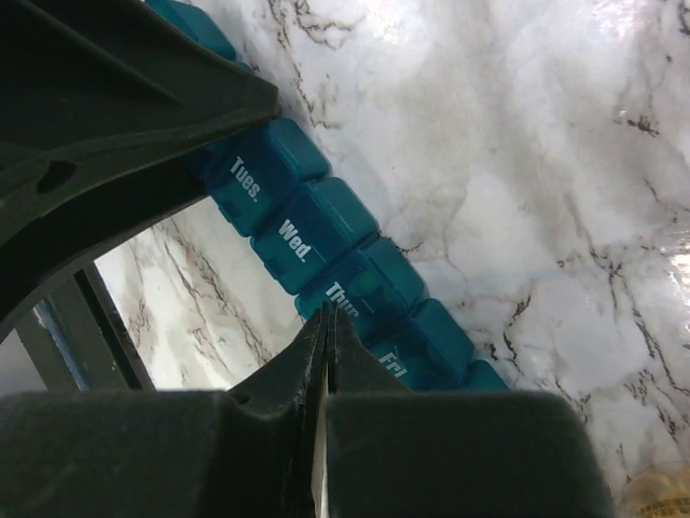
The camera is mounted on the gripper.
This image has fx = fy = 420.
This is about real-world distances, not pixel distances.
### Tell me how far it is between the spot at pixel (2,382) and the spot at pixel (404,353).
17 in

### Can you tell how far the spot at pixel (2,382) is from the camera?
16 in

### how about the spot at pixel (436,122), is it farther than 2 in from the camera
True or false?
True

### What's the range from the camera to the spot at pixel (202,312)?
9 in

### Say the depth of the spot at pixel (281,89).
6 in

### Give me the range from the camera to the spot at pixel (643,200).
5 in

